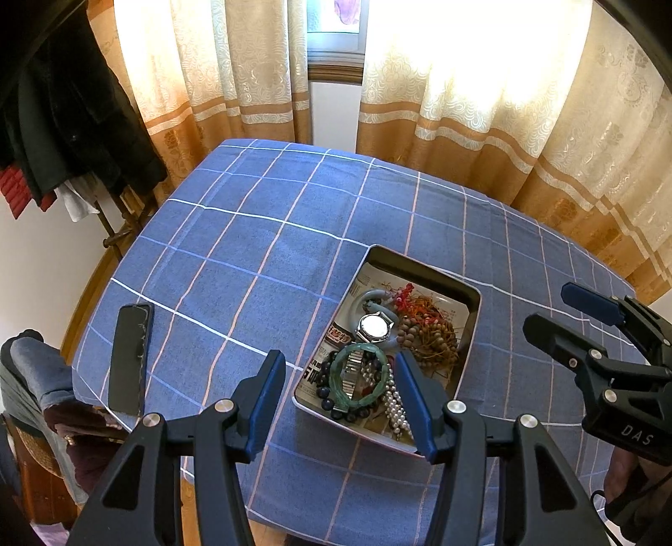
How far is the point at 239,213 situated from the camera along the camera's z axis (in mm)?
377

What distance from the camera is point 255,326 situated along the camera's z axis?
0.29m

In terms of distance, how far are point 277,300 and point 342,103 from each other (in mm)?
734

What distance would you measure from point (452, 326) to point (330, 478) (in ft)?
0.76

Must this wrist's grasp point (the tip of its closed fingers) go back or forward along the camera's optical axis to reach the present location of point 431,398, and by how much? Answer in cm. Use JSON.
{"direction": "back", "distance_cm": 4.9}

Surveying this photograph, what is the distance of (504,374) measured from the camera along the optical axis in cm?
27.3

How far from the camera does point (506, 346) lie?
0.29 meters

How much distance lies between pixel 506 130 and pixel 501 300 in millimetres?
629

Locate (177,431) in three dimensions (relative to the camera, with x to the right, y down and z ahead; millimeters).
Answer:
(-54, 48, 65)

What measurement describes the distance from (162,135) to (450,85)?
1.00m

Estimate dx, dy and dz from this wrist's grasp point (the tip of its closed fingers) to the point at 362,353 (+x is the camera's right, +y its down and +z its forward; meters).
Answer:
(0.026, 0.035, 0.142)

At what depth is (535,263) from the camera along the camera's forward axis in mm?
358

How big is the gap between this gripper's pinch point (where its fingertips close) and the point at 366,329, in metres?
0.15

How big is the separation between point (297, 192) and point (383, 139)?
0.48 m

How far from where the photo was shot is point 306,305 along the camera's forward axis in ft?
1.02

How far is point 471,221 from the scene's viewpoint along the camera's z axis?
38.6 cm

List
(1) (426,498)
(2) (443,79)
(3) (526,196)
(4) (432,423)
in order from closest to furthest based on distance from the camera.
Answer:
(4) (432,423) < (1) (426,498) < (2) (443,79) < (3) (526,196)

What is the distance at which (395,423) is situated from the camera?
237 mm

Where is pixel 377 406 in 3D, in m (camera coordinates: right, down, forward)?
(0.042, 0.126, 0.255)

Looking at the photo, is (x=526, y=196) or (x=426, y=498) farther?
(x=526, y=196)

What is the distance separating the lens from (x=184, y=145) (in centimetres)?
78.1

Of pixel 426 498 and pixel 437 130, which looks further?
pixel 437 130

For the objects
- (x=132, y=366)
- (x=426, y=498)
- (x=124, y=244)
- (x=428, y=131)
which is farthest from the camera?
(x=124, y=244)

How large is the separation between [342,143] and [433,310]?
786 mm

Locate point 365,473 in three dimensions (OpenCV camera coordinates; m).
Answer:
(0.029, 0.194, 0.222)

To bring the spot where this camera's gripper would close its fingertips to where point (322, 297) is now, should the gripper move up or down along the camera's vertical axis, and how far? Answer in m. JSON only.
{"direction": "up", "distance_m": 0.025}

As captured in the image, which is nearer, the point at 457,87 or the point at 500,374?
the point at 500,374
